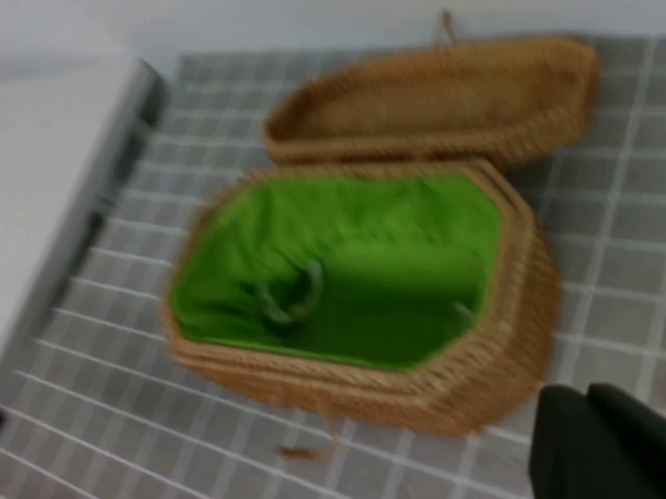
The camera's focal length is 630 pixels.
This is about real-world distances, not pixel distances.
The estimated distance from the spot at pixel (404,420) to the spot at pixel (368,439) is 0.06 metres.
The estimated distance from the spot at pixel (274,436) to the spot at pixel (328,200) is 0.20 metres.
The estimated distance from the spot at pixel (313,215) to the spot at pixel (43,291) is 0.37 metres.
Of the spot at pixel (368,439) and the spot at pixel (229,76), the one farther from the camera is the spot at pixel (229,76).
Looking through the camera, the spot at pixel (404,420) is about 0.43 metres away.
